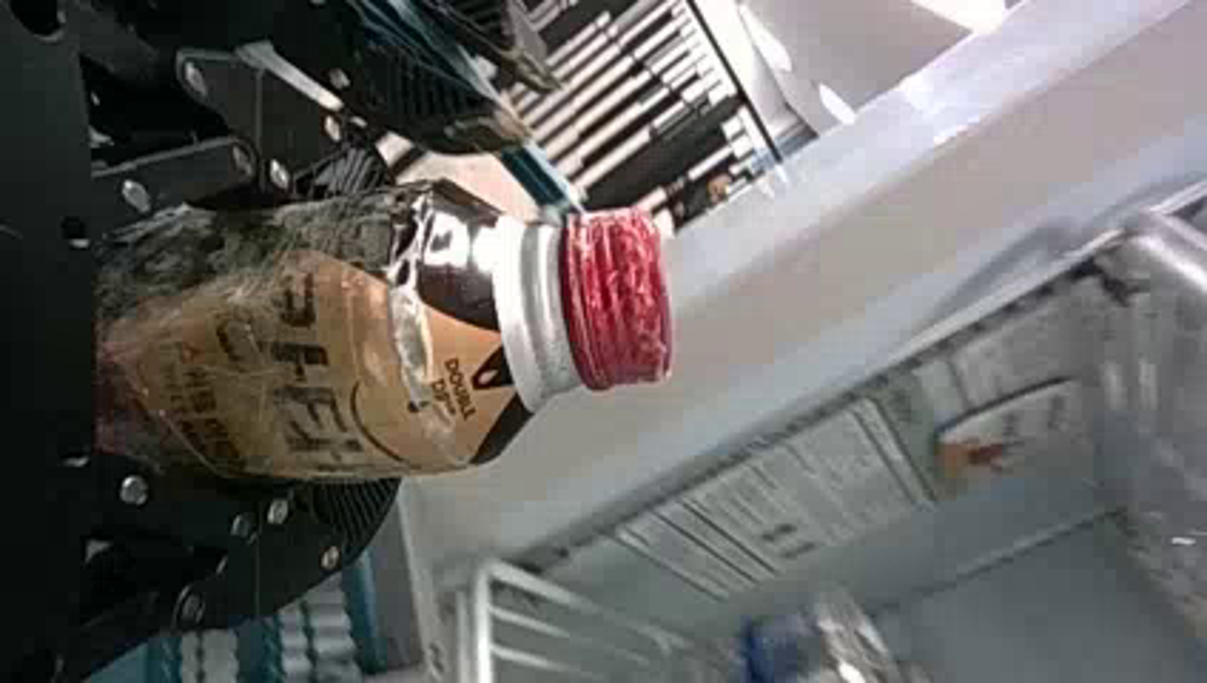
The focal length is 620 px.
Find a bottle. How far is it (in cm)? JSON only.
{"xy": [345, 337], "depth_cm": 11.2}
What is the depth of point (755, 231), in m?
0.214
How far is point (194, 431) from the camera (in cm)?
12.3
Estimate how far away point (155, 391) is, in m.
0.122
